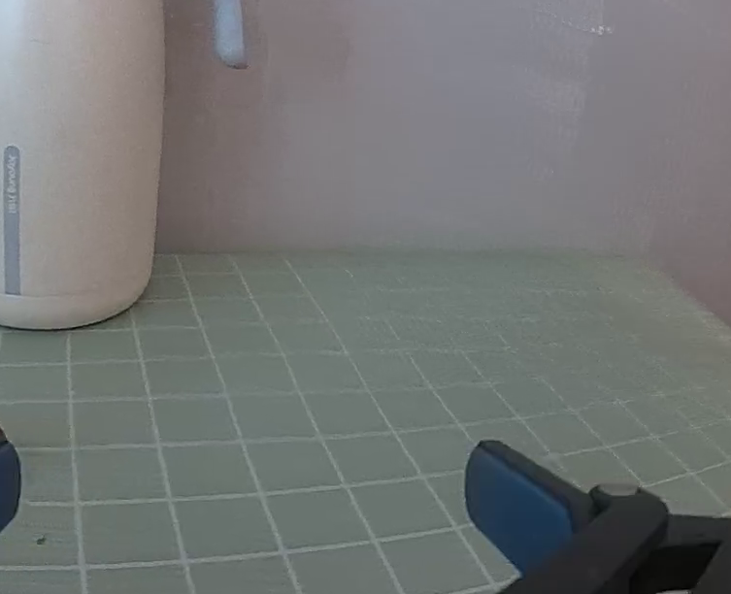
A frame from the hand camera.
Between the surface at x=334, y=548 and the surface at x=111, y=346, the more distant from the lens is the surface at x=111, y=346.
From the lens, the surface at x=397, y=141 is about 51.1cm away.
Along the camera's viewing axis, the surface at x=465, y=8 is 48.8cm out.
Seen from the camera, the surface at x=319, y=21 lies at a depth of 45.5cm.
